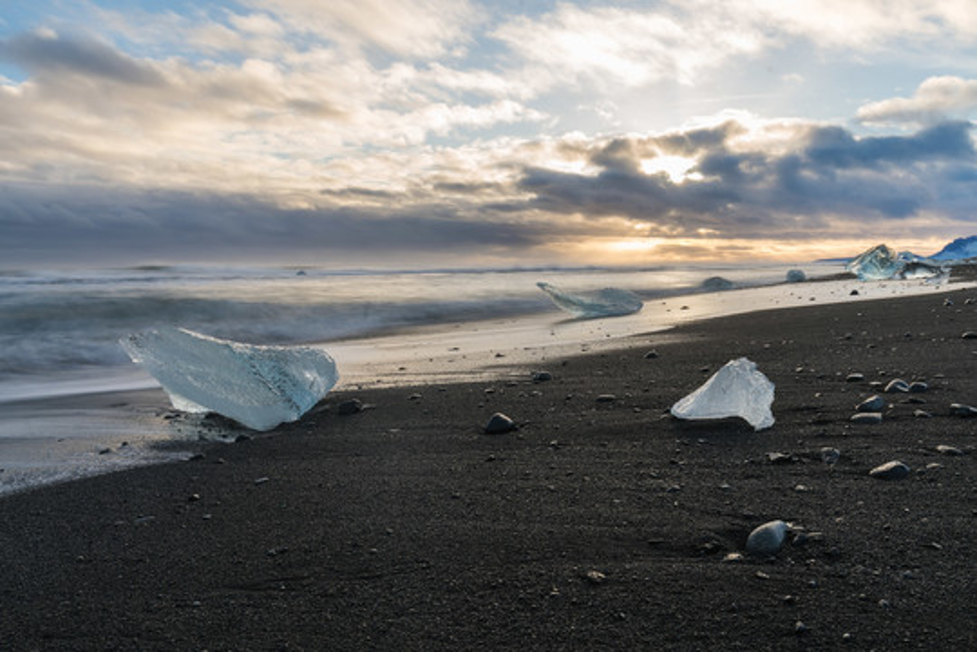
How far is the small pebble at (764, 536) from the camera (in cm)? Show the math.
Opposite edges: (746, 538), (786, 538)
Physical size: about 12.2 cm
Apparent size = 786 - 746 = 40 px
Focal length: about 620 px
Depth = focal length * physical size / apparent size = 620 * 12.2 / 40 = 189.1 cm
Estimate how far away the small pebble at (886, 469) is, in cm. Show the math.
Opposite edges: (868, 473), (910, 469)
Physical size: about 16.5 cm
Apparent size = sqrt((910 - 868)^2 + (473 - 469)^2) = 42 px
Depth = focal length * physical size / apparent size = 620 * 16.5 / 42 = 243.6 cm
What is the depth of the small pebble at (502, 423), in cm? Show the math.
Opposite edges: (485, 426), (517, 426)
Physical size: about 19.0 cm
Apparent size = 517 - 485 = 32 px
Depth = focal length * physical size / apparent size = 620 * 19.0 / 32 = 368.1 cm
